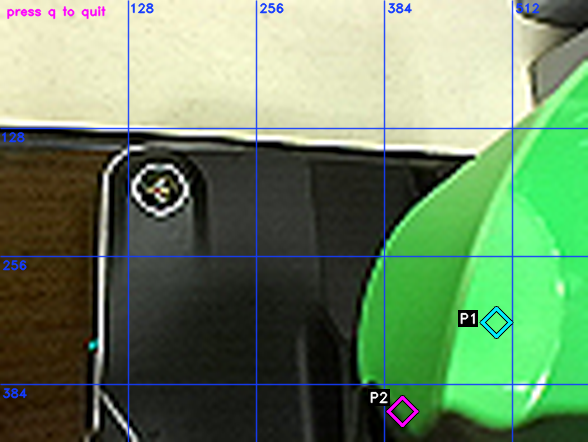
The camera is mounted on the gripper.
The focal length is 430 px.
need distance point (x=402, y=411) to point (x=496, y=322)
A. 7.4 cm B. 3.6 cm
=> A. 7.4 cm
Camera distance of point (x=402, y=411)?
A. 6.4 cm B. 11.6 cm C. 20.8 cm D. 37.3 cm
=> B. 11.6 cm
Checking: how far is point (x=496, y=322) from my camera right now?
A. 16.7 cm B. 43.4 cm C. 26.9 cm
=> A. 16.7 cm
